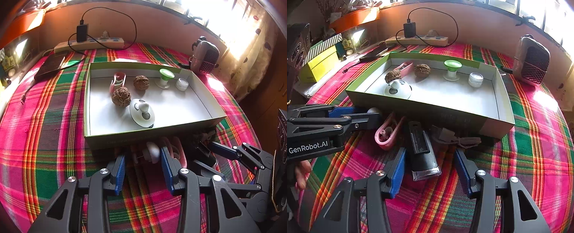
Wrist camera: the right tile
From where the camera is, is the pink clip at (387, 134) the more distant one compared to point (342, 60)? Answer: No
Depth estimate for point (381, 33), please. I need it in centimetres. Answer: 48.1 centimetres
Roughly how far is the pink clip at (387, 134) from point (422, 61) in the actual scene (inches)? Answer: 7.0 inches
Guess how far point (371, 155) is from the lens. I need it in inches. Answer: 4.8 inches
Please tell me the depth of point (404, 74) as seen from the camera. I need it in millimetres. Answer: 216 millimetres
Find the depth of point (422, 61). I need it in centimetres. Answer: 23.5 centimetres
